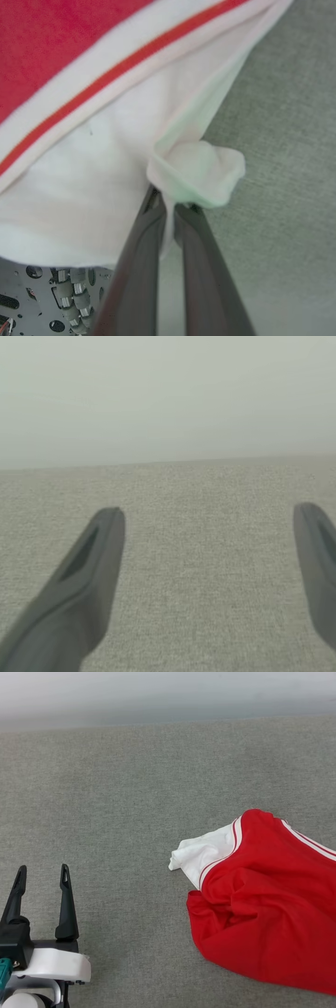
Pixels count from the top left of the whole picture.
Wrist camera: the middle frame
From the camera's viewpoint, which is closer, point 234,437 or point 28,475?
point 28,475

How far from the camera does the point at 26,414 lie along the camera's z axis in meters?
0.601

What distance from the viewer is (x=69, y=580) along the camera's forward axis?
84 mm

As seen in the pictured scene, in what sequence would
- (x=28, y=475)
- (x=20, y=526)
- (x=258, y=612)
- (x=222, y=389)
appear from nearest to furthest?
(x=258, y=612)
(x=20, y=526)
(x=28, y=475)
(x=222, y=389)

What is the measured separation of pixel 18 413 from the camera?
0.601 m

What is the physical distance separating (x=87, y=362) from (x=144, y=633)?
0.418 m

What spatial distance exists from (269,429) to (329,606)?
53.7 cm

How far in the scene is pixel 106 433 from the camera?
607 mm

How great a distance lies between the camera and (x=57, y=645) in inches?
2.93

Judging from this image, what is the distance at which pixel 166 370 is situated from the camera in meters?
0.555

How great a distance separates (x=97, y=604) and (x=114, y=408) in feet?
1.731

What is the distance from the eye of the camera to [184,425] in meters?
0.592

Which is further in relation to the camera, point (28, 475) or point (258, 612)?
point (28, 475)

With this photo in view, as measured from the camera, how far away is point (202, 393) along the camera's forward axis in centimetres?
56.7

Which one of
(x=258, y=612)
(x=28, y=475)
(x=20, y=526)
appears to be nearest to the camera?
(x=258, y=612)

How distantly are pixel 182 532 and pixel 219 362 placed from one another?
0.315 meters

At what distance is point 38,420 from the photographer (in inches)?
23.78

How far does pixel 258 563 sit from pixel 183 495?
0.110 metres

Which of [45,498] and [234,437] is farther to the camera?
[234,437]

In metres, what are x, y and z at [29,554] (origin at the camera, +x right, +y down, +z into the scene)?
(-0.093, 0.034, 0.308)

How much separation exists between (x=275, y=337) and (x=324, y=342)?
2.55 inches

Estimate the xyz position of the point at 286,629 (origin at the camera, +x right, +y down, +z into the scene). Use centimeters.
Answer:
(6.4, 6.7, 22.7)

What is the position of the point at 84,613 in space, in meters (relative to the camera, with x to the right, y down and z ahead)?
(-0.015, 0.020, 0.082)
